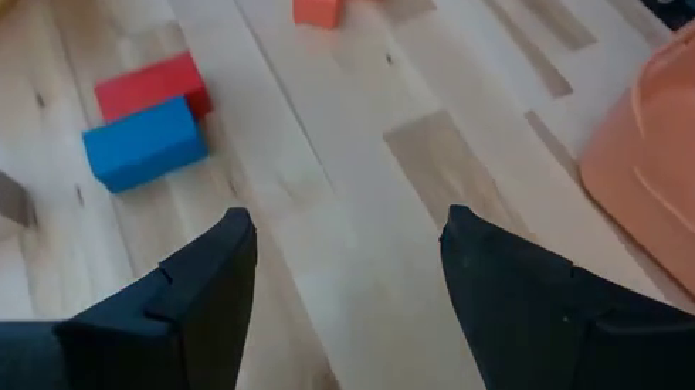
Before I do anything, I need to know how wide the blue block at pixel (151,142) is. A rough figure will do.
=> 4cm
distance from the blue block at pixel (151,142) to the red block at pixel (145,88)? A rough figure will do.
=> 4cm
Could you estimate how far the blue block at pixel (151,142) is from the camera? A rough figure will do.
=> 25cm
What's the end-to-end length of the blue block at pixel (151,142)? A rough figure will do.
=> 6cm
